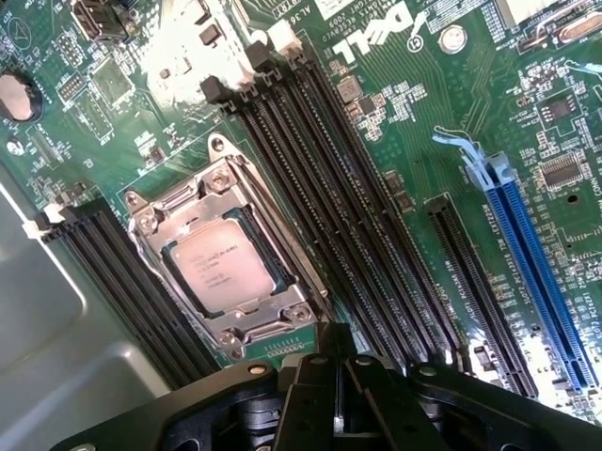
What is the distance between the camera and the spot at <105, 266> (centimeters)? 19.3
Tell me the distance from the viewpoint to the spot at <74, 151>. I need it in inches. 6.9
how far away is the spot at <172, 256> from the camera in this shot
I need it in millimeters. 173
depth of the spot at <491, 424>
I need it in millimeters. 83
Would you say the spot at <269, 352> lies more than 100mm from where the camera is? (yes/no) yes
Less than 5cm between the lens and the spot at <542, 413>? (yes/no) no
